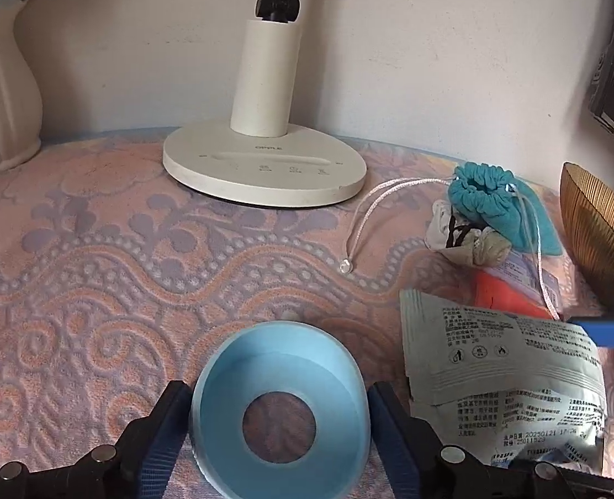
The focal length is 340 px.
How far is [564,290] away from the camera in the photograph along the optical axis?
0.763ft

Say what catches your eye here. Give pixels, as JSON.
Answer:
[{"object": "pale blue soft ring", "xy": [280, 422]}]

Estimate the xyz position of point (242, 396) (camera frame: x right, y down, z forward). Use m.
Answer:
(-0.024, 0.055, 0.117)

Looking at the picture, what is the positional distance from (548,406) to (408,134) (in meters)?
0.348

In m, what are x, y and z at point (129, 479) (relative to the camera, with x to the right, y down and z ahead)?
(-0.041, 0.052, 0.057)

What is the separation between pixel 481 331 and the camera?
13.1 cm

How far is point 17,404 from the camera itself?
0.089 metres

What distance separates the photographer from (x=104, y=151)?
0.801ft

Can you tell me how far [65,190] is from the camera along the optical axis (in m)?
0.192

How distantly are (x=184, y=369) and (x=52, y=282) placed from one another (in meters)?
0.088

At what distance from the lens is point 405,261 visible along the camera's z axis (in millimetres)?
204

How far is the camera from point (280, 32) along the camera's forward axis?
8.82 inches

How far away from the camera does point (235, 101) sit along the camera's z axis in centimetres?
26.7

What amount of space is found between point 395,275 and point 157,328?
0.432 ft

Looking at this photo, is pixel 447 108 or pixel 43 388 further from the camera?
pixel 447 108

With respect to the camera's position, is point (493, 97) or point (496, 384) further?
point (493, 97)

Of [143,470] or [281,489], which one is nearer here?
[143,470]

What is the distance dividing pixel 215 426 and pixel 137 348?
0.051 metres
